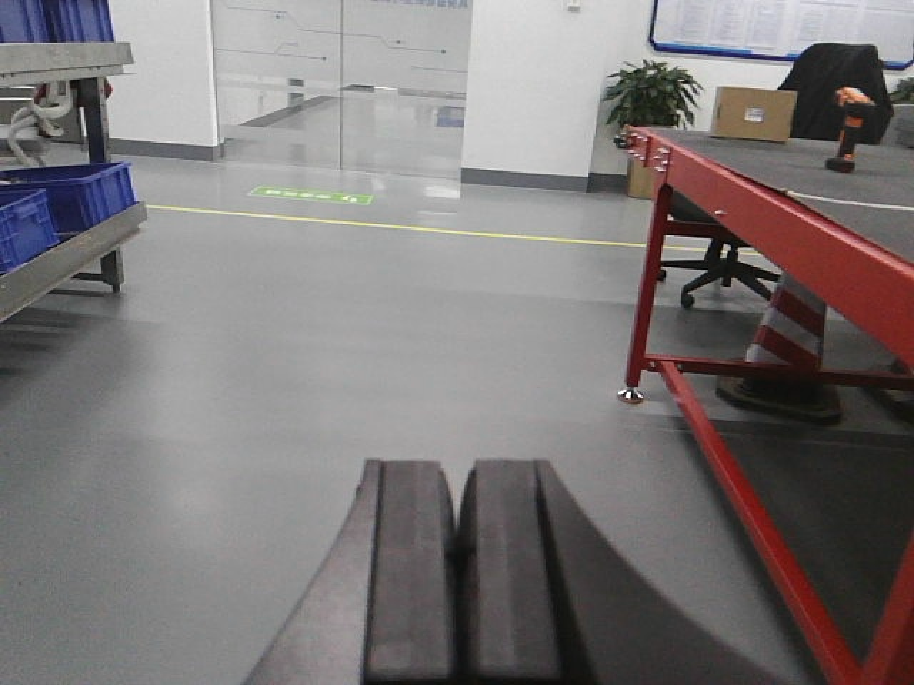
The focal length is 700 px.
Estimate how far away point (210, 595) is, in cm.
132.5
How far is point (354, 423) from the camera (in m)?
1.93
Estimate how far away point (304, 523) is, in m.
1.53
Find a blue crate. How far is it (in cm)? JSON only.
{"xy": [26, 224], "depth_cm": 191.7}
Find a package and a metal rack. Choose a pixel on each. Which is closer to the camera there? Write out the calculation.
Package: at (747, 113), depth ≈ 217.1 cm
Metal rack: at (26, 63), depth ≈ 177.7 cm
Comparison: 177.7 < 217.1
Closer: metal rack
